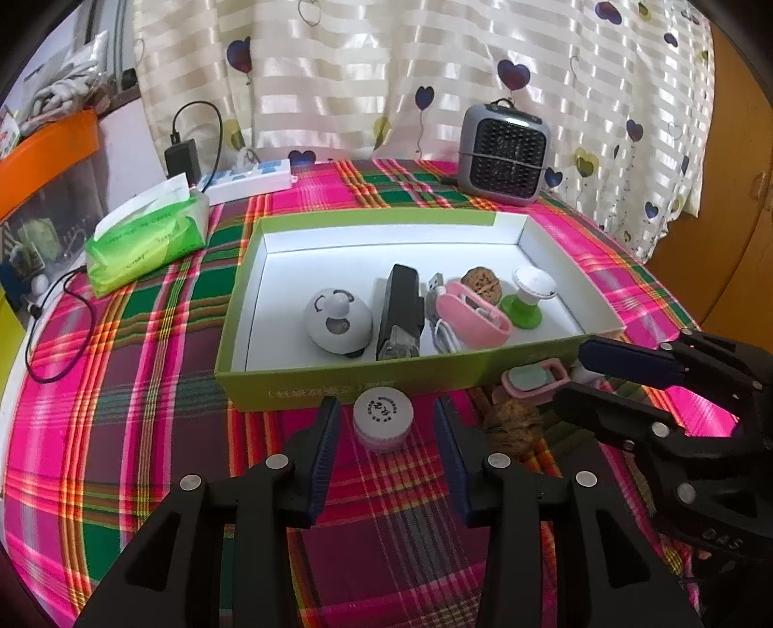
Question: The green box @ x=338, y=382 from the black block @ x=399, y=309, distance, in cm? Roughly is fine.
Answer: They're about 5 cm apart.

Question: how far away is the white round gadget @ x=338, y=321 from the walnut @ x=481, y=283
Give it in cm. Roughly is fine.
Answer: Roughly 9 cm.

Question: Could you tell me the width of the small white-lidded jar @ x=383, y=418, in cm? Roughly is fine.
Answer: About 3 cm.

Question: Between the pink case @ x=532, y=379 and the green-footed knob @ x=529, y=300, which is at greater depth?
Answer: Farther: the green-footed knob

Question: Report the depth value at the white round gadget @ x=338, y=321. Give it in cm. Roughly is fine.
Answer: Looks like 16 cm.

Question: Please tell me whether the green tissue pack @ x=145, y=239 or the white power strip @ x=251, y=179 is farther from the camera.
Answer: The white power strip is deeper.

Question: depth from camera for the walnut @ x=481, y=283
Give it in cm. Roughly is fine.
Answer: Somewhere near 18 cm.

